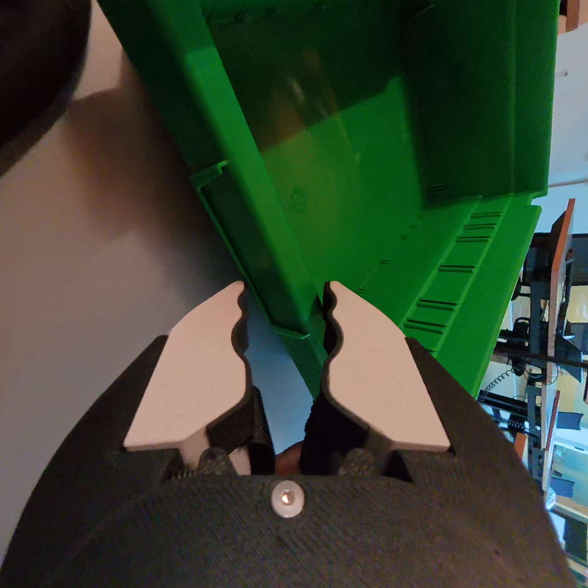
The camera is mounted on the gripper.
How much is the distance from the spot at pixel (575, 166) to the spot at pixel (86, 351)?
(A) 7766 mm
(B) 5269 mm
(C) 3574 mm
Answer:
(B) 5269 mm
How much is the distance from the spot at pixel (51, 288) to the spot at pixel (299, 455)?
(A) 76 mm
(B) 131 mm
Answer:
(B) 131 mm
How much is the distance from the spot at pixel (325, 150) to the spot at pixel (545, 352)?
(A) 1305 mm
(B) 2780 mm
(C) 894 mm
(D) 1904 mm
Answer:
(B) 2780 mm
